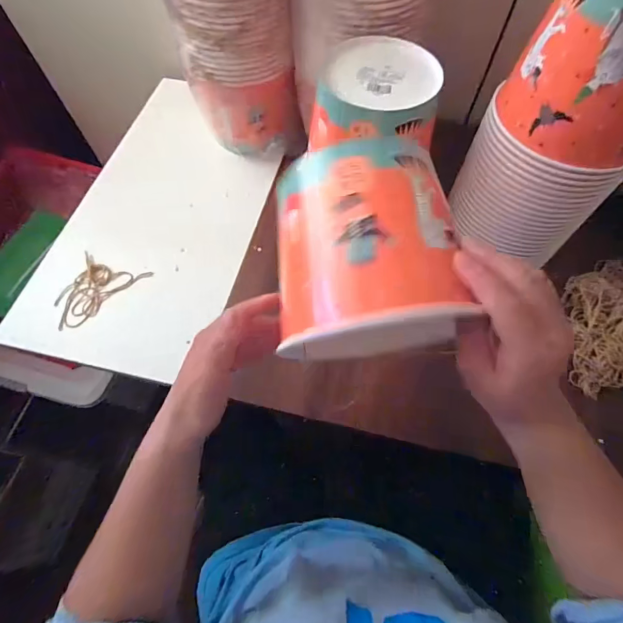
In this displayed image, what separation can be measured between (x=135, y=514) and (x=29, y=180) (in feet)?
3.605

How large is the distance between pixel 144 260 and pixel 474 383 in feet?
1.577

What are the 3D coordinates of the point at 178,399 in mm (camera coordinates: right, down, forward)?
(-102, 68, 300)

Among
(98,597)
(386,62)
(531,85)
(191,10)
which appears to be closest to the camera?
(98,597)

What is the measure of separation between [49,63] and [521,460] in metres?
1.215

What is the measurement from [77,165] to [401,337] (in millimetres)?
1191

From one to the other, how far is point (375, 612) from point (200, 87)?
0.656 meters

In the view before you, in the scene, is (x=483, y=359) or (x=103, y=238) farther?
(x=103, y=238)

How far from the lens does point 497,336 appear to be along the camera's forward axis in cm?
24.6

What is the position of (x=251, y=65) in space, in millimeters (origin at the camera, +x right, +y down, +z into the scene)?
(-82, -335, 531)

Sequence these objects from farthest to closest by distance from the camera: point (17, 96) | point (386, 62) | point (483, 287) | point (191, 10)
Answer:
1. point (17, 96)
2. point (191, 10)
3. point (386, 62)
4. point (483, 287)

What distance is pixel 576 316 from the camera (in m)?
0.534

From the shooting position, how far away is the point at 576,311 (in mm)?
533

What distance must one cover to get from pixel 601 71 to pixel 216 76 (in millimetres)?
452

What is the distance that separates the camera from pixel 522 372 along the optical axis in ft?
0.819

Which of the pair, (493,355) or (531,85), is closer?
(493,355)

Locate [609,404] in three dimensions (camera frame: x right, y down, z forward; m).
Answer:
(0.363, 0.114, 0.474)

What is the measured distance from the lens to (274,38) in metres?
0.504

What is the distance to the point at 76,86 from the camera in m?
0.978

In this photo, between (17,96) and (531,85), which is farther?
(17,96)

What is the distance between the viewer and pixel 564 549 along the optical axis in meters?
0.325

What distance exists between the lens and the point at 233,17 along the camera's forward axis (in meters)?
0.477

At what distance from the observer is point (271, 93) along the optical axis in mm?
569
